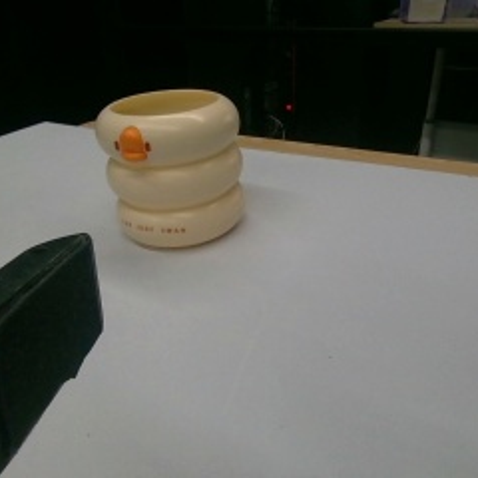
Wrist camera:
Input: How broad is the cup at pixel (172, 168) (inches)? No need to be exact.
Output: Looks like 4 inches.
